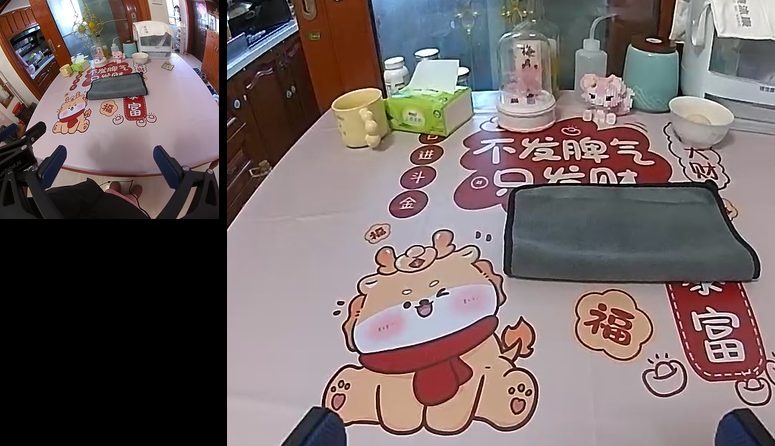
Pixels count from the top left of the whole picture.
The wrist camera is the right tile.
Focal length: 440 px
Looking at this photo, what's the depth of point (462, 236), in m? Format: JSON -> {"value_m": 0.560}
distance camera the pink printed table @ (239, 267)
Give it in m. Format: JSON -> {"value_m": 0.553}
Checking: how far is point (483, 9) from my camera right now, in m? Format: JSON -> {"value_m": 0.876}
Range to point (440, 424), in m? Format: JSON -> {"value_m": 0.363}
